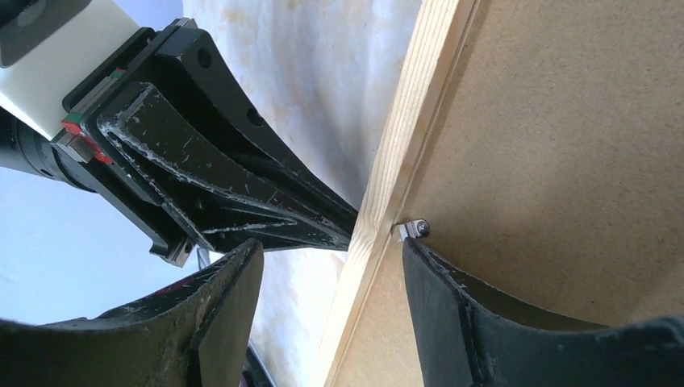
Would the surface at 613,166 be farther from the viewpoint than the surface at 315,227? (yes/no)
=> no
what depth is the surface at 6,137 at
Reply in plain English.
=> About 15.9 centimeters from the camera.
Using depth, how far is the surface at 315,227 from the surface at 613,166? Reply in plain English.
=> I get 11.8 centimeters.
Between the surface at 457,331 and the surface at 87,292, how much farther out is the latter? Reply in plain English.
=> I'd say 43.6 centimeters.
